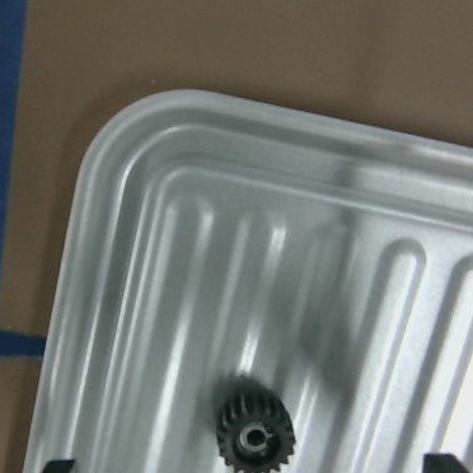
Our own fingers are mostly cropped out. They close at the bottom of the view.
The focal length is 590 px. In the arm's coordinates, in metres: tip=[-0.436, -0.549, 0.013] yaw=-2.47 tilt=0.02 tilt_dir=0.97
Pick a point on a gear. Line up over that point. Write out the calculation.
Gear: at (256, 431)
Where the gripper would land: (246, 466)
Gap right in the image ~ 0.003 m
Gap up in the image ~ 0.008 m
Image right, in the arm's axes = (cos(yaw), sin(yaw)) = (cos(-2.47), sin(-2.47)) = (-0.783, -0.622)
Image up, in the arm's axes = (-sin(yaw), cos(yaw)) = (0.622, -0.783)
Move = gap right * image right + gap up * image up = 0.003 * (-0.783, -0.622) + 0.008 * (0.622, -0.783) = (0.003, -0.008) m
New position = tip + move = (-0.436, -0.549) + (0.003, -0.008) = (-0.433, -0.557) m
Distance to move = sqrt(0.003**2 + (-0.008)**2) = 0.009 m
Lined up before the move (within 0.02 m)? 0.009 < 0.02, so yes
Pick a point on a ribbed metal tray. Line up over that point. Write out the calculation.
Ribbed metal tray: at (406, 284)
Where the gripper would land: (246, 466)
Gap right in the image ~ 0.045 m
Gap up in the image ~ 0.049 m
Image right, in the arm's axes = (cos(yaw), sin(yaw)) = (cos(-2.47), sin(-2.47)) = (-0.783, -0.622)
Image up, in the arm's axes = (-sin(yaw), cos(yaw)) = (0.622, -0.783)
Move = gap right * image right + gap up * image up = 0.045 * (-0.783, -0.622) + 0.049 * (0.622, -0.783) = (-0.005, -0.066) m
New position = tip + move = (-0.436, -0.549) + (-0.005, -0.066) = (-0.441, -0.615) m
Distance to move = sqrt((-0.005)**2 + (-0.066)**2) = 0.066 m
Lined up before the move (within 0.02 m)? 0.066 >= 0.02, so no
